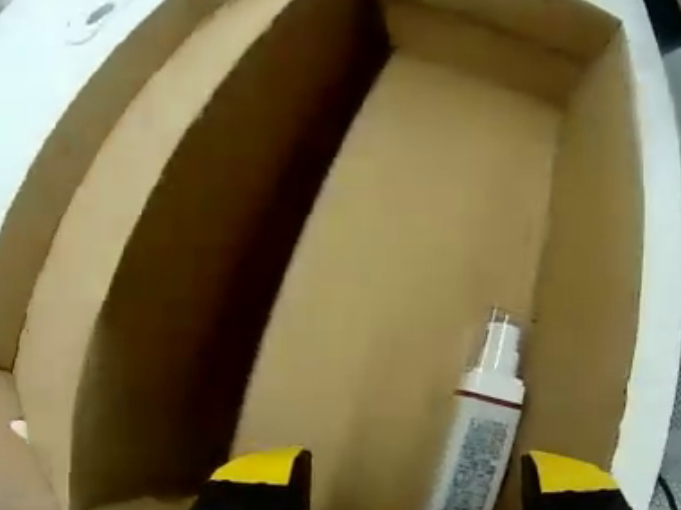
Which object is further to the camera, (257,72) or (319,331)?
(319,331)

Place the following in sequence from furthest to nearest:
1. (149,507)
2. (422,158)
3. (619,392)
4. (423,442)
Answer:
1. (422,158)
2. (423,442)
3. (149,507)
4. (619,392)

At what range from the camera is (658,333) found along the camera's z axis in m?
0.164

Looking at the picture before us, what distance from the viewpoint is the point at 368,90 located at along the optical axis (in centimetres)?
22.4

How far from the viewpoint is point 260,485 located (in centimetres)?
8.0

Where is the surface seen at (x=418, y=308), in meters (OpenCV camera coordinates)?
(0.037, 0.026, 0.178)

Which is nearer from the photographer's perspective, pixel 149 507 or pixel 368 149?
pixel 149 507

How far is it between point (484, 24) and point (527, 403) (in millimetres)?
209

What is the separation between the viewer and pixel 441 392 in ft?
0.537

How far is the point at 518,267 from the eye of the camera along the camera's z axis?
18.3cm

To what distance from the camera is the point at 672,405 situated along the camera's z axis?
149 millimetres

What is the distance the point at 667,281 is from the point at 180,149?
27.1 cm

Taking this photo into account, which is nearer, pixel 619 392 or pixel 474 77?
pixel 619 392

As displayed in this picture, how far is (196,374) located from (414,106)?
0.190 metres

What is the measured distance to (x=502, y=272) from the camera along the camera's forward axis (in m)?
0.182

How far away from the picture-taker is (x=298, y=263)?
0.189m

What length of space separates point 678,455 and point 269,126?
312mm

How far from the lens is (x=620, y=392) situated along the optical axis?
81 mm

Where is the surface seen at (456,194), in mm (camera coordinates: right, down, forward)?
(62, -34, 196)

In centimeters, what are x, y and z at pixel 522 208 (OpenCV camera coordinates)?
(10.1, -2.8, 19.3)

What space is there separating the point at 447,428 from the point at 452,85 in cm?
20.6

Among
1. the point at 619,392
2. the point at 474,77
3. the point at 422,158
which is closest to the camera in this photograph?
the point at 619,392

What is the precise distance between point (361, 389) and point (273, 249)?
3.19 inches
